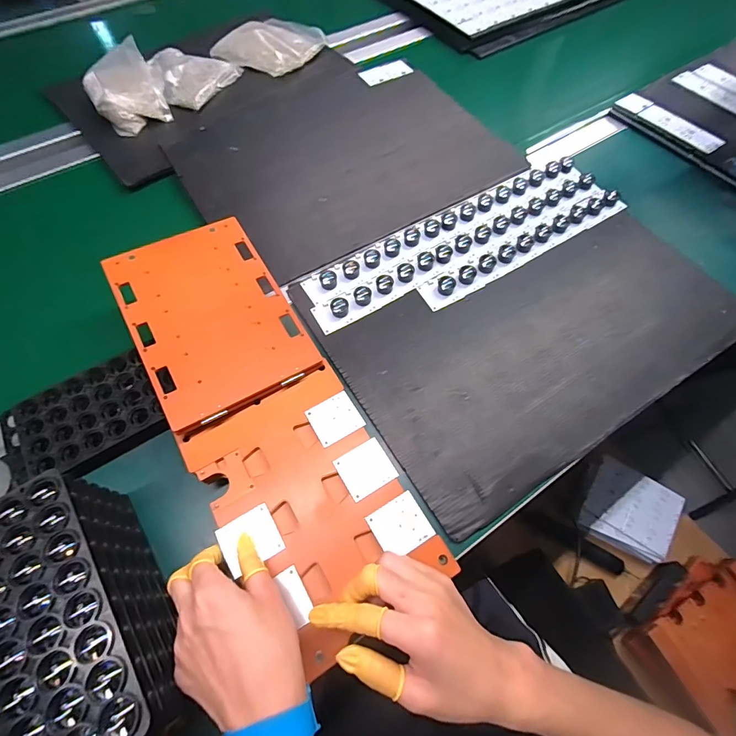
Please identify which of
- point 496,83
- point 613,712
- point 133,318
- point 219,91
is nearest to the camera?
point 613,712

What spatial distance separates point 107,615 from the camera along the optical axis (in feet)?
0.876

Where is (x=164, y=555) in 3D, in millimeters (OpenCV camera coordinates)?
(-193, 177, 377)

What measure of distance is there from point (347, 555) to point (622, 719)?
0.254 m

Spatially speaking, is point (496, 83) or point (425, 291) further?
point (496, 83)

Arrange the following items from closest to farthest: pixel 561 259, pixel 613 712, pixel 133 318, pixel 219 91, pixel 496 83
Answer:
pixel 613 712 → pixel 133 318 → pixel 561 259 → pixel 219 91 → pixel 496 83

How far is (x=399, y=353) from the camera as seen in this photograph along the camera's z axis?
1.535 ft

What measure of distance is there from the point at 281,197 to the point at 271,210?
33 mm

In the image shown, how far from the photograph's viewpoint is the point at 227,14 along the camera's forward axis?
109.8 cm

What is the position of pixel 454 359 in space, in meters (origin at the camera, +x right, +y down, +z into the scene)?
(0.101, -0.010, 0.465)

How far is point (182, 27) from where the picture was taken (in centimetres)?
108.8

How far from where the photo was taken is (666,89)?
0.709 metres

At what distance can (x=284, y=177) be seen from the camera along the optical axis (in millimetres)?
623

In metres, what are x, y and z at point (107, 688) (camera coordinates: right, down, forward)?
(-0.163, 0.200, 0.249)

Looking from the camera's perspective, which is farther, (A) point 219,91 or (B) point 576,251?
(A) point 219,91

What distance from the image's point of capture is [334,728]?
391 millimetres

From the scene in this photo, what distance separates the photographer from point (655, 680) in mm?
736

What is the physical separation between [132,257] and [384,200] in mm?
353

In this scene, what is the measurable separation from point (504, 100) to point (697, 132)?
0.766 m

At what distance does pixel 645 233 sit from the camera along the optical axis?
0.556 m

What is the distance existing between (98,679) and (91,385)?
0.283m

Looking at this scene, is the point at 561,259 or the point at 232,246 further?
the point at 561,259

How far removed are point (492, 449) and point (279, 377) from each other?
0.236 m
